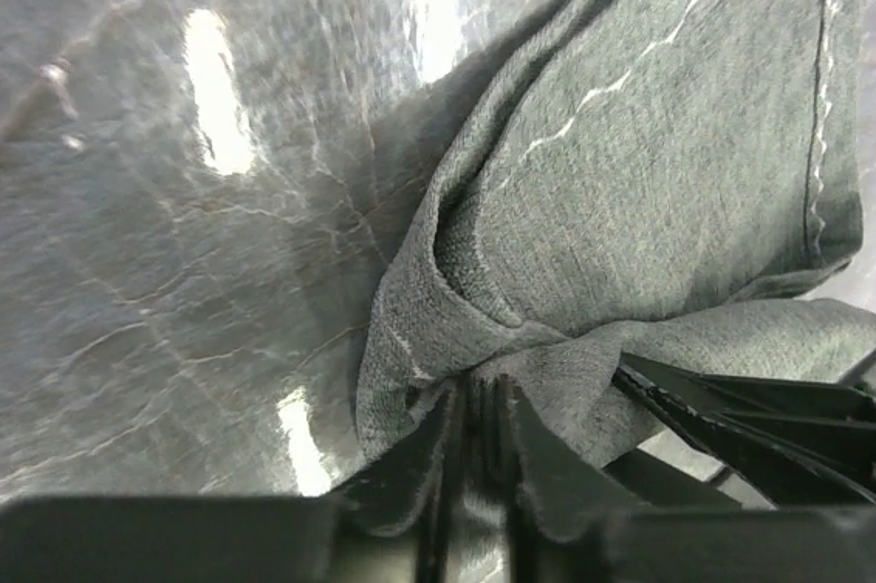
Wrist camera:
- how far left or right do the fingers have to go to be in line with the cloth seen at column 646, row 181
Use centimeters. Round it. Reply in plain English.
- In the left-right direction, the cloth seen at column 646, row 181 is displaced from the claw by 5cm right.
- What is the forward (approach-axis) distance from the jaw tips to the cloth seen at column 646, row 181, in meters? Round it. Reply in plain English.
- Only counting the approach direction, the cloth seen at column 646, row 181 is forward of the fingertip plane by 0.07m.
